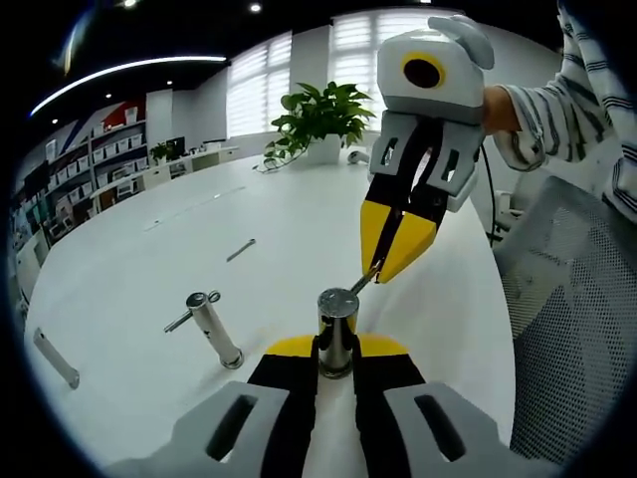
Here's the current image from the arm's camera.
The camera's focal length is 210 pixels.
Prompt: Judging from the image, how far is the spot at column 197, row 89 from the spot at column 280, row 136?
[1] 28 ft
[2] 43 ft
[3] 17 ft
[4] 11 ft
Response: [4] 11 ft

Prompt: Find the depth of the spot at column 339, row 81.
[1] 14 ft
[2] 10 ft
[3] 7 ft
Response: [3] 7 ft

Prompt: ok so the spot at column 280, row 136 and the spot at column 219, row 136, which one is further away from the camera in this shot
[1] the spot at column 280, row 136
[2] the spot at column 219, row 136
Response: [2] the spot at column 219, row 136

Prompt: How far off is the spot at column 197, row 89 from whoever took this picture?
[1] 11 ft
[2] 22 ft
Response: [1] 11 ft

